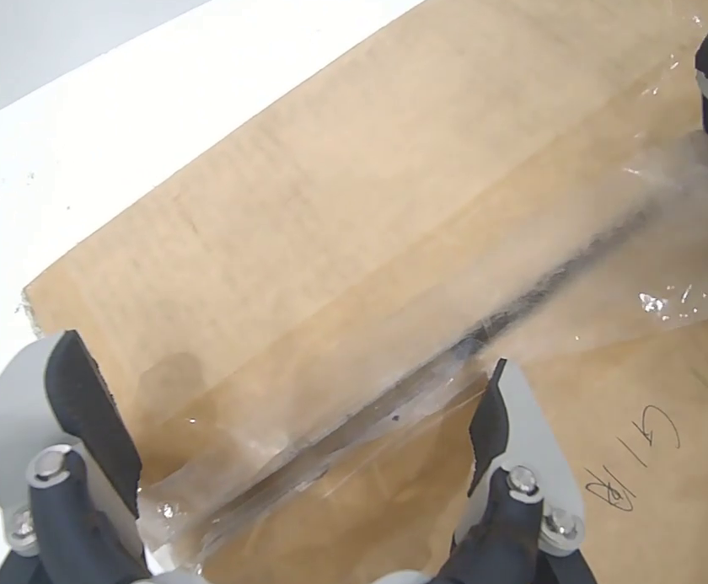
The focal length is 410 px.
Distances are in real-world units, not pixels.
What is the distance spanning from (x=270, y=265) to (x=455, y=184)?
7.4 cm

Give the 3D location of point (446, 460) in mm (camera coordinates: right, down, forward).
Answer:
(30, 54, 128)

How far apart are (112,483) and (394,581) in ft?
0.221

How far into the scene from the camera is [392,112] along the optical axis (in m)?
0.169

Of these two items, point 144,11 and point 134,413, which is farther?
point 144,11

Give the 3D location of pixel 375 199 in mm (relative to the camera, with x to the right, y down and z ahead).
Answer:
(8, -34, 157)

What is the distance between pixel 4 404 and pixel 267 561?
0.090 m

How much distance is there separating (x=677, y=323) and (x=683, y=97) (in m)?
0.088

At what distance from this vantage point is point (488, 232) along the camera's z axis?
151 mm

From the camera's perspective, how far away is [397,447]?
127 millimetres

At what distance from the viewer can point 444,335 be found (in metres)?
0.137

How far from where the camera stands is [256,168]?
162 millimetres

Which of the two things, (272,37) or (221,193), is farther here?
(272,37)

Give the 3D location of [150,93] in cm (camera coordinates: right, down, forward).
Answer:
(-18.6, -18.4, 36.3)

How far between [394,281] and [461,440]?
0.189ft

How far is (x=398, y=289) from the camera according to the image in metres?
0.145

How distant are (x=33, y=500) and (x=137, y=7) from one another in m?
1.526

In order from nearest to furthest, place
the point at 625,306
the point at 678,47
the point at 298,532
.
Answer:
the point at 298,532 < the point at 625,306 < the point at 678,47

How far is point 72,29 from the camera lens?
1140 millimetres

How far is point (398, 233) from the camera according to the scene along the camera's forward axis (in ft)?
0.500

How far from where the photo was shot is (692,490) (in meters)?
0.127

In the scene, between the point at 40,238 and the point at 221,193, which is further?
the point at 40,238

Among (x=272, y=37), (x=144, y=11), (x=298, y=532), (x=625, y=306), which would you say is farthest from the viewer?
(x=144, y=11)
